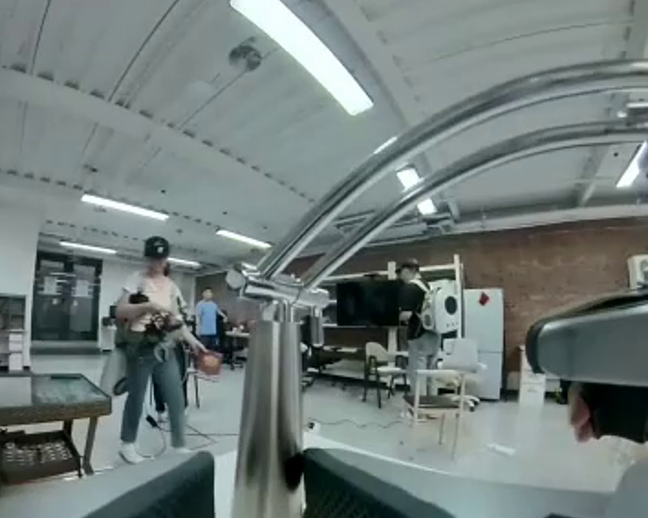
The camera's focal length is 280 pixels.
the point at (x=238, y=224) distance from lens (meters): 4.94
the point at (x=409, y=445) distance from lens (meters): 2.00
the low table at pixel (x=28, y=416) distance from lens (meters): 0.50
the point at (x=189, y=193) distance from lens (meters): 3.64
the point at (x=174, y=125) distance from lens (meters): 2.35
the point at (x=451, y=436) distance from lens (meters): 2.17
